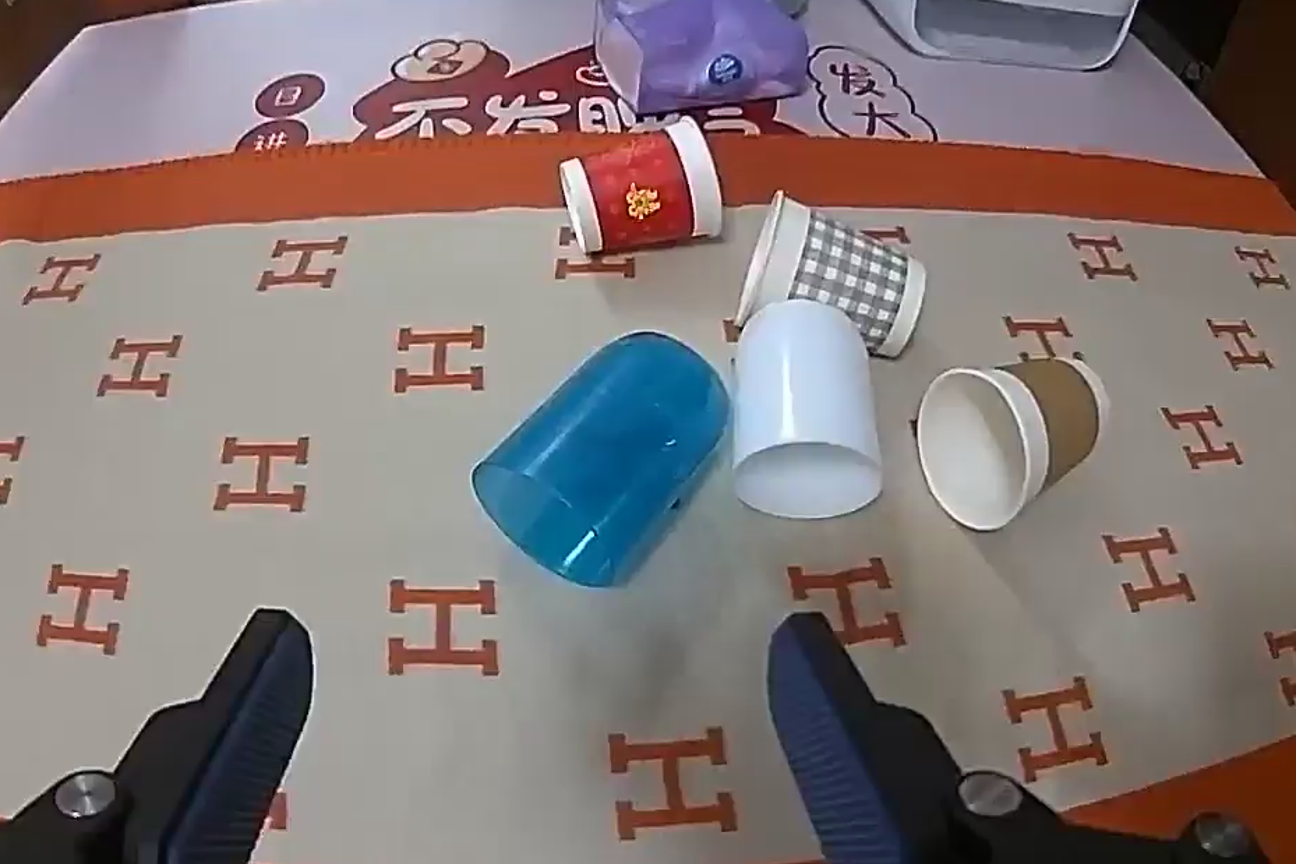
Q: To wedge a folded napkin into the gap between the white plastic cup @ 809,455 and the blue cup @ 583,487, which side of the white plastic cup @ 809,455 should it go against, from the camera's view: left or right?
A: Left
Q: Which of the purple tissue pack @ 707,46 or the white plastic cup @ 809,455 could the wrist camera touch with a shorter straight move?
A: The white plastic cup
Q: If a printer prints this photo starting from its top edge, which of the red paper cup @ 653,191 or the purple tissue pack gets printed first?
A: The purple tissue pack
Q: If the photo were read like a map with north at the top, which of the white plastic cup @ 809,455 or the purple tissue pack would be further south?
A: The white plastic cup
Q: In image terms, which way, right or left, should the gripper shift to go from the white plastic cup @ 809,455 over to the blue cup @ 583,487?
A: Left
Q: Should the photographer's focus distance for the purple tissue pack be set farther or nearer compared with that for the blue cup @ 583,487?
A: Farther
